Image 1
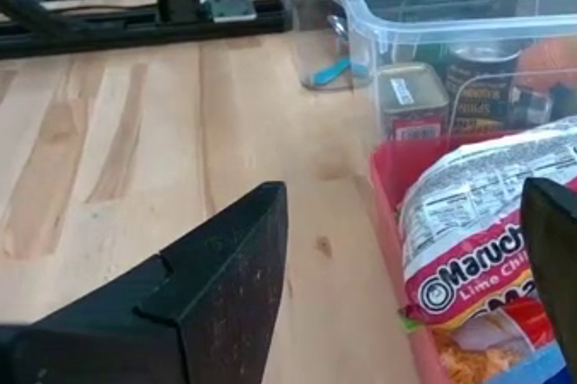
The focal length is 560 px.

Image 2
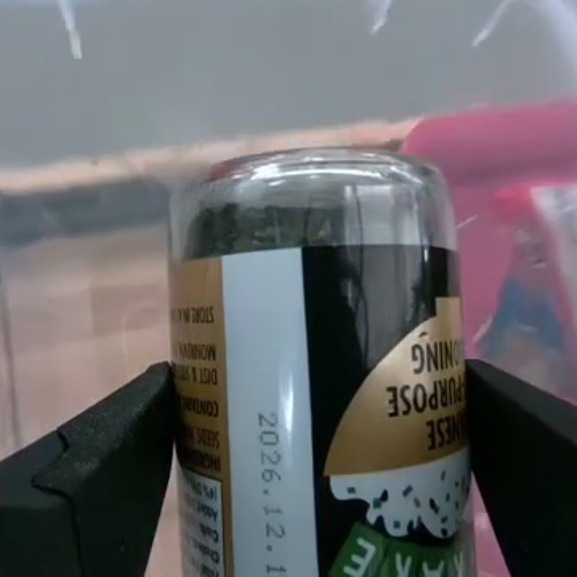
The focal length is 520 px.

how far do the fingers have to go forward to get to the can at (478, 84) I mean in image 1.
Roughly 9.8 in.
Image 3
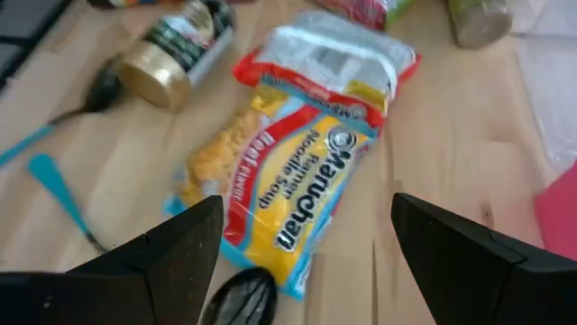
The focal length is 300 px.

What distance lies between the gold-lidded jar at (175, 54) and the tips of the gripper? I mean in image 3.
It measures 7.8 in.
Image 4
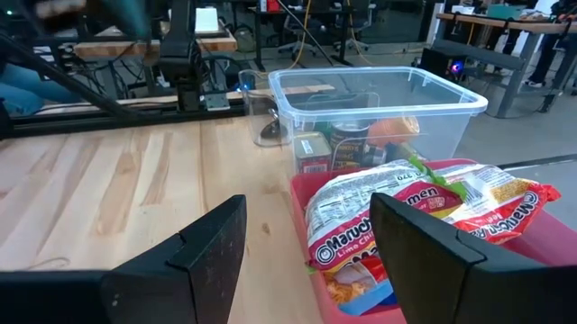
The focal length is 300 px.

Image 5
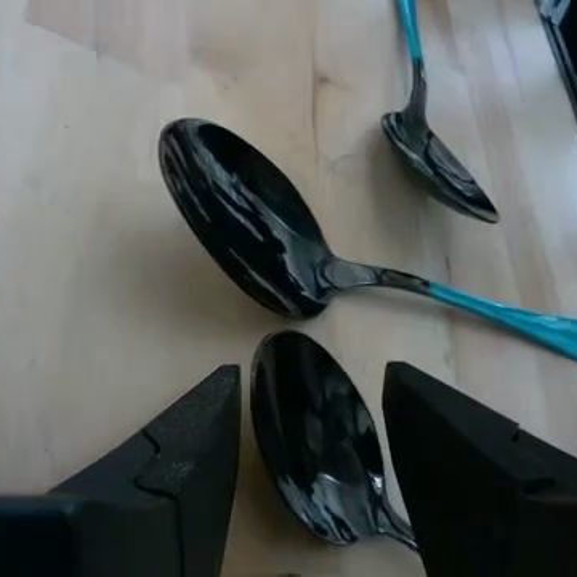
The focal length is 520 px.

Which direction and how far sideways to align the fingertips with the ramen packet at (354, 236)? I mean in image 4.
1.6 in right, more or less.
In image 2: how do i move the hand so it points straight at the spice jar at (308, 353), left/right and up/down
Approximately 0.1 in left and 0.7 in up.
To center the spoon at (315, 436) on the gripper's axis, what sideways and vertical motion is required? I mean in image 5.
Correction is 0.0 in left and 0.4 in down.
